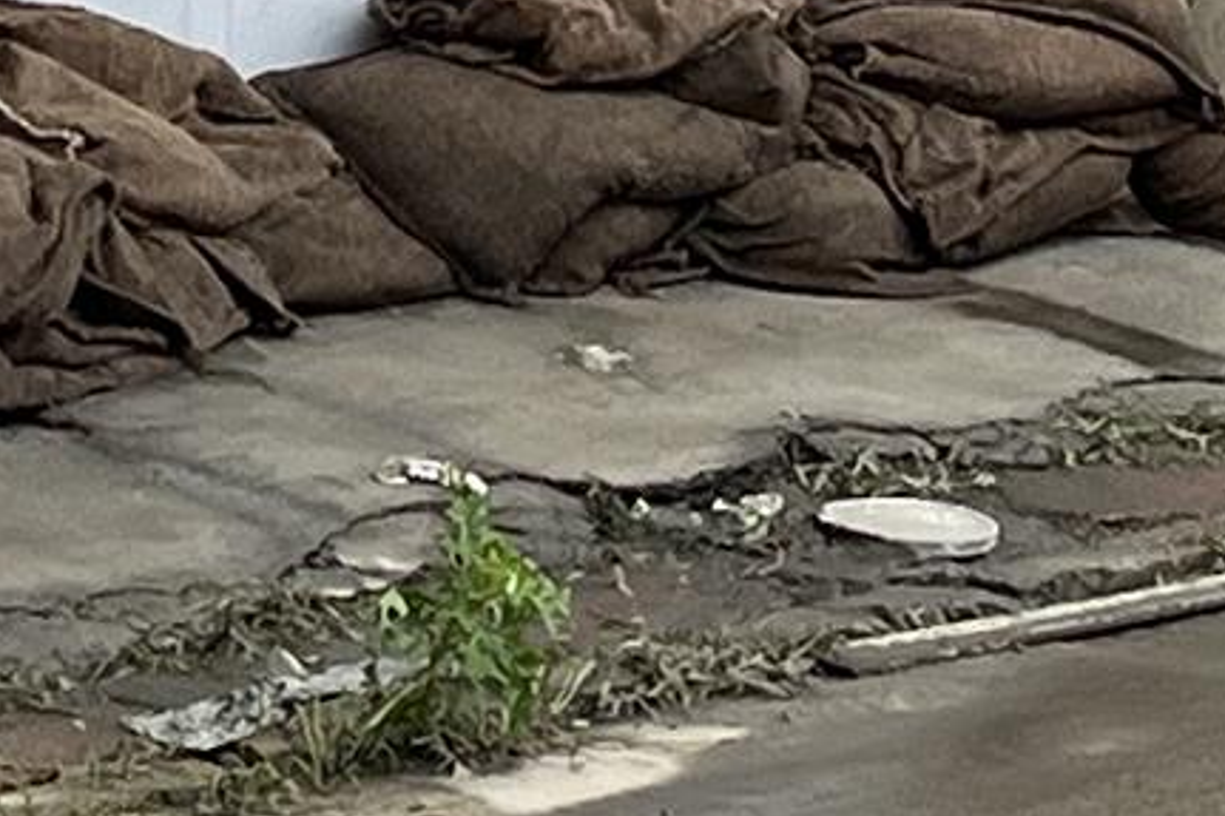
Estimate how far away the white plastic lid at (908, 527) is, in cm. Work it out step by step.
Edge pixels: (816, 514), (1001, 537)
True size ≈ 23.7 cm
Size in pixels = √((1001 − 816)² + (537 − 514)²) = 186 px
Focal length ≈ 5490 px
Depth = focal length × true size ÷ size in pixels = 5490 × 23.7 ÷ 186 = 699.5 cm
